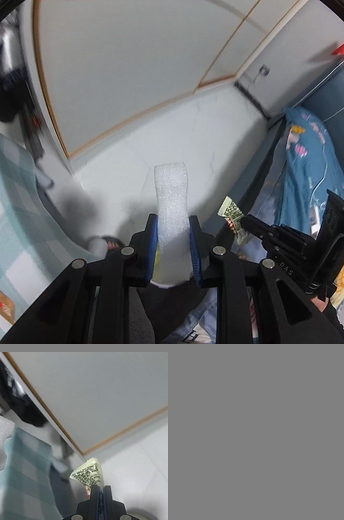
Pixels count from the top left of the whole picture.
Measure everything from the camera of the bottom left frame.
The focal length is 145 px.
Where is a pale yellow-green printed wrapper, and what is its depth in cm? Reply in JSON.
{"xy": [89, 473], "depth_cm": 13.7}
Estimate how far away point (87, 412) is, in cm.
54.2
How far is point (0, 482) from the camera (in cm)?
33.5
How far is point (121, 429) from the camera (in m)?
0.67
